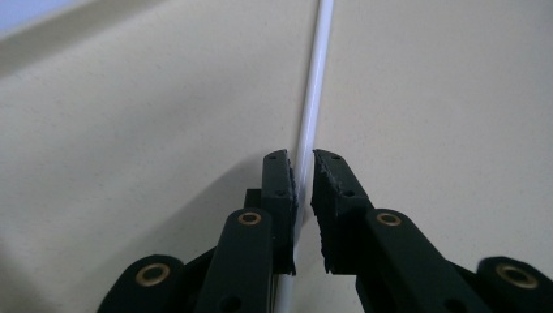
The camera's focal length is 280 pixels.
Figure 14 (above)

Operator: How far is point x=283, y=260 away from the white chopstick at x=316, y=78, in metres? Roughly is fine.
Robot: 0.10
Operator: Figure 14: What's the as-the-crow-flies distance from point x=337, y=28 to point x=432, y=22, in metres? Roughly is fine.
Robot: 0.07
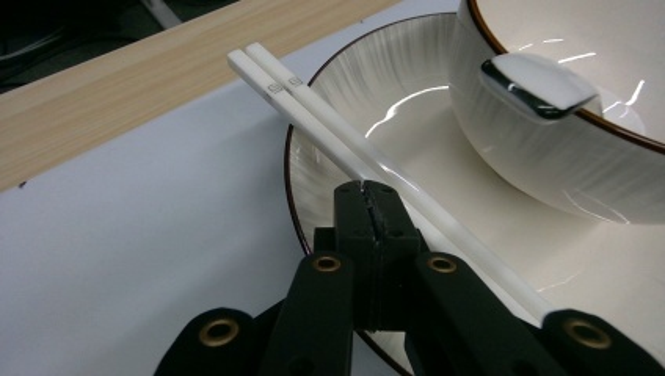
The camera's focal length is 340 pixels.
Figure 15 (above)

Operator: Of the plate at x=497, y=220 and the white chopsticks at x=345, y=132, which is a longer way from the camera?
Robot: plate
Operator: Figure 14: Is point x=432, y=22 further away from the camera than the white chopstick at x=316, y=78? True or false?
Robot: True
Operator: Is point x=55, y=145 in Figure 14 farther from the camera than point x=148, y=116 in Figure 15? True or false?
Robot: False
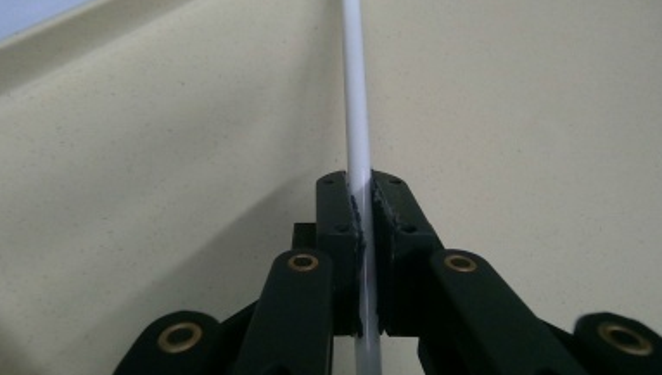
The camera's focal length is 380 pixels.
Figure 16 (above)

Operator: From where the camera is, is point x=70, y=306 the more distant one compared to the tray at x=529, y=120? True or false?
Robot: False
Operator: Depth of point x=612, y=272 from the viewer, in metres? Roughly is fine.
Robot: 0.15
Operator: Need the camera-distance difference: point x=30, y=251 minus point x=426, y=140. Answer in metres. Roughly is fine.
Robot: -0.04
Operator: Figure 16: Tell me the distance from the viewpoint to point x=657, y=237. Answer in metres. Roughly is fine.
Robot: 0.16
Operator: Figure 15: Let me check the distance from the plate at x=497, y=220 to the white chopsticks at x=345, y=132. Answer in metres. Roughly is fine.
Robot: 0.08
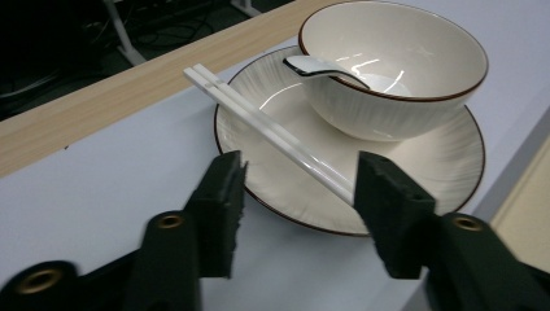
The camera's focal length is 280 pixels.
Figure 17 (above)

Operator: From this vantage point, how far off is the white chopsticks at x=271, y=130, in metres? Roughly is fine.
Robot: 0.18
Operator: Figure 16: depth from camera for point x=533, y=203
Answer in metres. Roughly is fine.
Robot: 0.15
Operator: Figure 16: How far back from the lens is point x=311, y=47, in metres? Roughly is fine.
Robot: 0.15
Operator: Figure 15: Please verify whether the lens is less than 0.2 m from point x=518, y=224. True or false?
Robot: True
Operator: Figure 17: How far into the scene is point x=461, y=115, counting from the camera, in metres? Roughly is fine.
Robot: 0.20
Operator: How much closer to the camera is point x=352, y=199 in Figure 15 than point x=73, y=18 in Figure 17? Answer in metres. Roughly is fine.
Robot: 1.01
